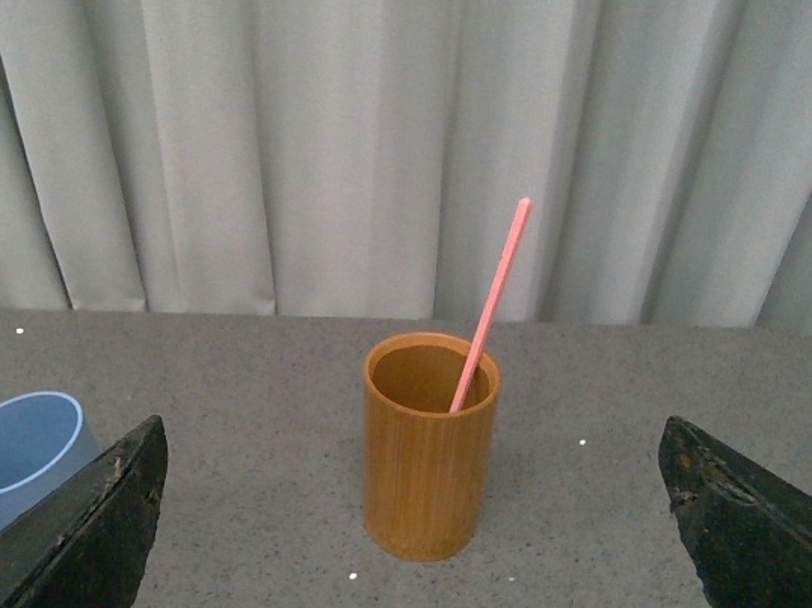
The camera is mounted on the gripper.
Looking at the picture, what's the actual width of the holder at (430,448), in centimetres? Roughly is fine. 8 cm.
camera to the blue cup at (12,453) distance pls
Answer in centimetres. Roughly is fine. 38 cm.
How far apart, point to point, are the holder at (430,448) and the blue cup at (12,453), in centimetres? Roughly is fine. 26 cm.
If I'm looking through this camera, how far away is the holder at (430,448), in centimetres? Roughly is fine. 34 cm.
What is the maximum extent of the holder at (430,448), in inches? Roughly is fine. 6 in.
